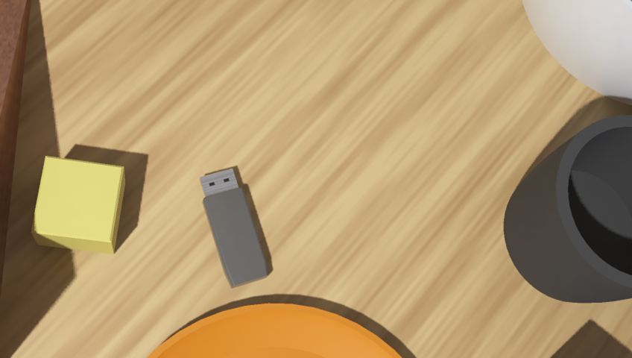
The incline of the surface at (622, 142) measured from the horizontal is 89°.
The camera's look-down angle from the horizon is 71°.
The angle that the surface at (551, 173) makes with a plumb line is 0°.
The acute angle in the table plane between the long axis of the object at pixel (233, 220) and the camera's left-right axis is 71°.
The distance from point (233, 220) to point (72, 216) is 6.3 cm.
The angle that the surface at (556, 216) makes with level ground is 89°.
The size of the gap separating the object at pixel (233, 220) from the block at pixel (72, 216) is 3.0 cm.
